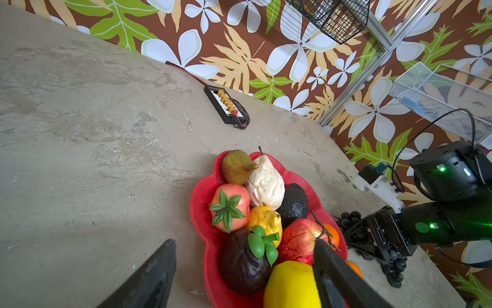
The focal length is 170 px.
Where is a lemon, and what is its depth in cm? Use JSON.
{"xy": [264, 217], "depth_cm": 23.4}
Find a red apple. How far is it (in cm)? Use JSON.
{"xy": [296, 248], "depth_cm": 22.1}
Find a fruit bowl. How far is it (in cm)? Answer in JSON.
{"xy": [223, 296], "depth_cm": 16.3}
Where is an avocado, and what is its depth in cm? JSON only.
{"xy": [293, 210], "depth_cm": 27.7}
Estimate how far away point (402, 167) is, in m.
0.645
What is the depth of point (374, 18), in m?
0.601
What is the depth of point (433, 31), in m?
0.616
